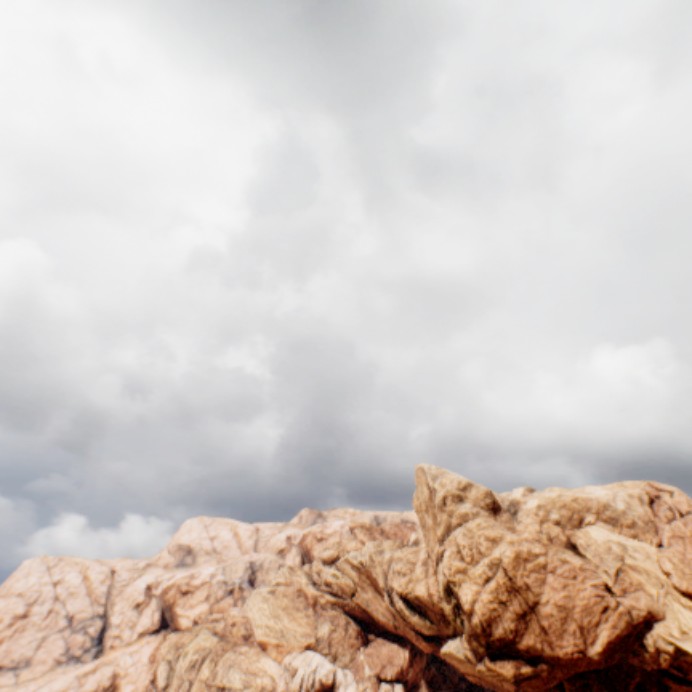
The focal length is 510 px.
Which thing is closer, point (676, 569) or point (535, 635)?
point (535, 635)

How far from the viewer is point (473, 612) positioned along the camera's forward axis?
2540 inches

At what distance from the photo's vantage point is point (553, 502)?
7749cm

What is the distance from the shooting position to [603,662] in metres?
61.1

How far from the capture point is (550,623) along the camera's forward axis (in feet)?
203

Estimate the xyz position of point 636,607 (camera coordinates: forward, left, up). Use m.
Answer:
(63.01, -35.50, -32.02)

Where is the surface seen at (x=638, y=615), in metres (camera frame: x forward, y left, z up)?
(62.29, -35.26, -32.59)

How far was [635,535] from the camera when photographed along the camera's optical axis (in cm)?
7567

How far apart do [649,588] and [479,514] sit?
22.6 metres

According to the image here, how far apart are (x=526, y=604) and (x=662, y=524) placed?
2743 cm

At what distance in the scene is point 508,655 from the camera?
64.1 m

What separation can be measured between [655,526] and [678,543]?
634cm

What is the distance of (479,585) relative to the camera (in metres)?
66.0

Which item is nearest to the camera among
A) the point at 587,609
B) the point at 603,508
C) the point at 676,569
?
the point at 587,609

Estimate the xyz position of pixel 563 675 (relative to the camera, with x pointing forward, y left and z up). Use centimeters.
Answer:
(6309, -2628, -3975)

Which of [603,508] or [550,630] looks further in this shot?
[603,508]

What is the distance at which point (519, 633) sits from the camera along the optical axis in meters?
62.8

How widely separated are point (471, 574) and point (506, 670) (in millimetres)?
10841

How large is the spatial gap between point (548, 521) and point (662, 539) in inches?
597

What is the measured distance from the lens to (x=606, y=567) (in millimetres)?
67495

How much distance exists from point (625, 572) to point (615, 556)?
212cm

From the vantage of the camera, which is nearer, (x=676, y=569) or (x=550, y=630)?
(x=550, y=630)

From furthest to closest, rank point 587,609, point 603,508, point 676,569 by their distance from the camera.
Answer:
point 603,508 > point 676,569 > point 587,609
